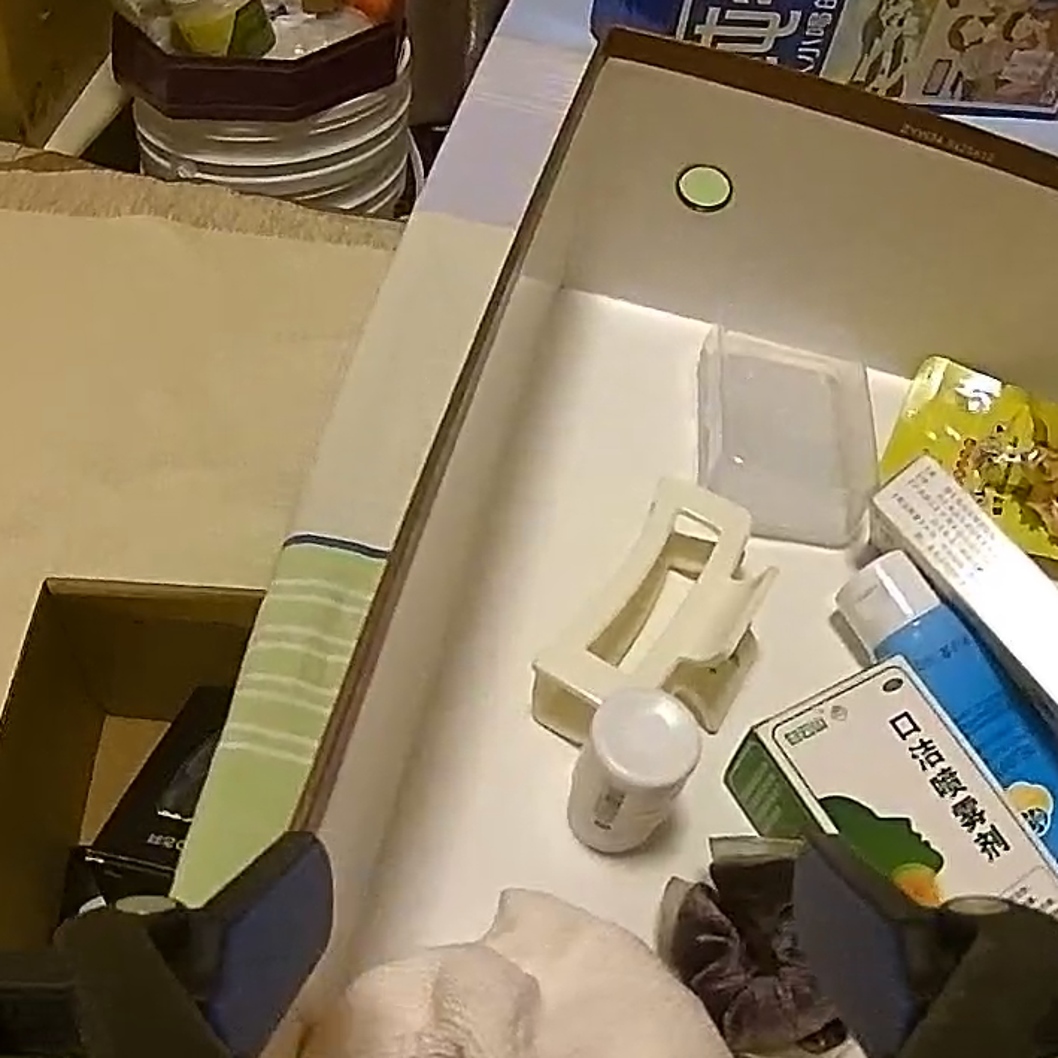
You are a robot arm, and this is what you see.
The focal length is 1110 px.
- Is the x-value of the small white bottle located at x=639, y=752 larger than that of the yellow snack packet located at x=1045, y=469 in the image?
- no
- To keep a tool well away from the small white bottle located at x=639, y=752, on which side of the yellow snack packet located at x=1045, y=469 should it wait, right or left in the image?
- right
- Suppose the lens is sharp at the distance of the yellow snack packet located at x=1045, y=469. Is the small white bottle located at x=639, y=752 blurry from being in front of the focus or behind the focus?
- in front of the focus
